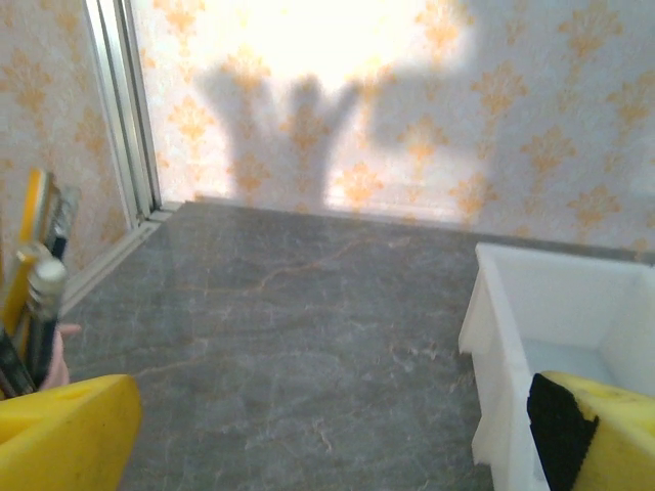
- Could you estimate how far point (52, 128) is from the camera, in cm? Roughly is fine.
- Its depth is about 39cm.
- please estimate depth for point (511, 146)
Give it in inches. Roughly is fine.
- I'd say 18in.
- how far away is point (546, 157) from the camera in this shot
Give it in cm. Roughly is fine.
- About 46cm.
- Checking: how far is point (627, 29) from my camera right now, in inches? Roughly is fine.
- Estimated at 16in.
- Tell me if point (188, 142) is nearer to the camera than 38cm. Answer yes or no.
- No.
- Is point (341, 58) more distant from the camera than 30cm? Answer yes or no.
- Yes.
